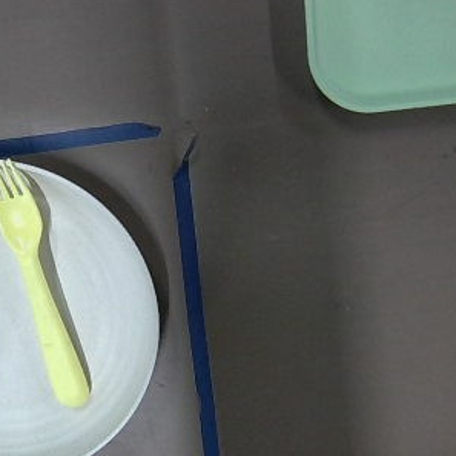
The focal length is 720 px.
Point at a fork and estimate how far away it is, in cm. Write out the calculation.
Position in the image: (37, 284)
Edge pixels: (1, 161), (82, 406)
Apparent span = √((82 − 1)² + (406 − 161)²) = 258 px
Physical span ≈ 15.8 cm
Distance from the camera = focal length × physical span / apparent span = 720 × 15.8 / 258 = 44.1 cm
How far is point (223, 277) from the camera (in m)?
0.444
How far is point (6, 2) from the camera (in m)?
0.410
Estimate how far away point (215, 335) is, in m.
0.452
